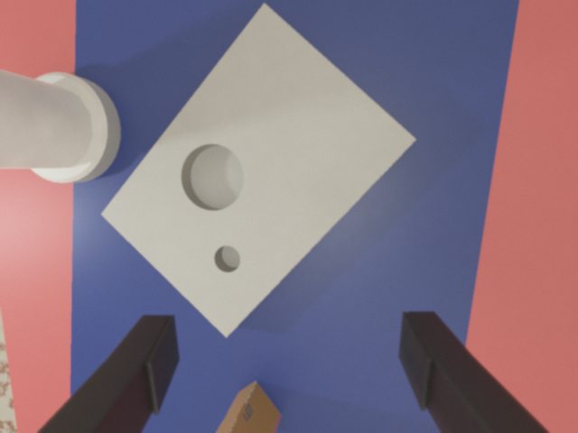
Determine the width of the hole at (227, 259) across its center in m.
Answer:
0.021
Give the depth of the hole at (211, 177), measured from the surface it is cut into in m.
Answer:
0.017
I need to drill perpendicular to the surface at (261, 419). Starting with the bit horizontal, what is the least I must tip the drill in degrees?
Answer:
0
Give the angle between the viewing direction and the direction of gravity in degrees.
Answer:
13
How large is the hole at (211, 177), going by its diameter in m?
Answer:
0.051
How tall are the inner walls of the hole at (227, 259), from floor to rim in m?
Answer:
0.017
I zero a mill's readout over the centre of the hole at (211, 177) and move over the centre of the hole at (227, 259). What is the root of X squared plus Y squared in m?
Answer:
0.064
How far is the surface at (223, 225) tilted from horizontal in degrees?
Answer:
0
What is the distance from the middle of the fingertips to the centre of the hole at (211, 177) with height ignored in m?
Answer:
0.102
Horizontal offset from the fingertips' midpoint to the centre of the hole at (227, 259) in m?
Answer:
0.085
